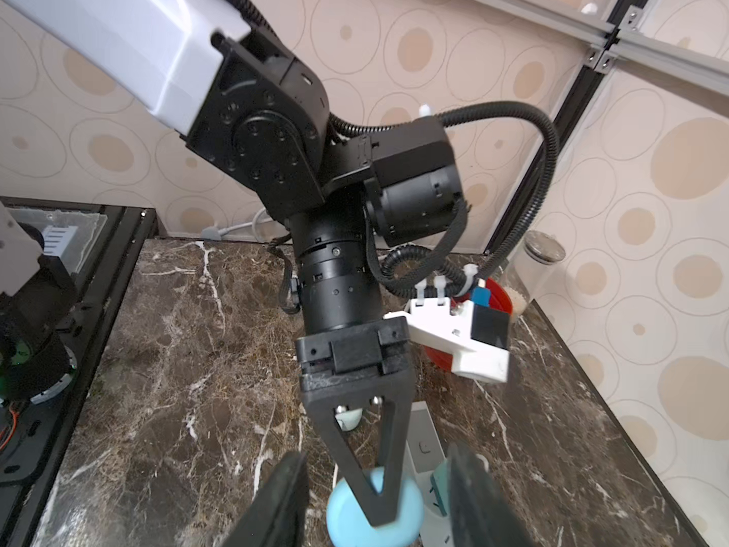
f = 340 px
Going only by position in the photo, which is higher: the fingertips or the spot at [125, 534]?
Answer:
The fingertips
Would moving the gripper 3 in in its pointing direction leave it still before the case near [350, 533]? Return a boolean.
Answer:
False
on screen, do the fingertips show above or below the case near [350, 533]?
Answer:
Above
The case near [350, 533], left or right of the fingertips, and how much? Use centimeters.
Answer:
1.6 to the left
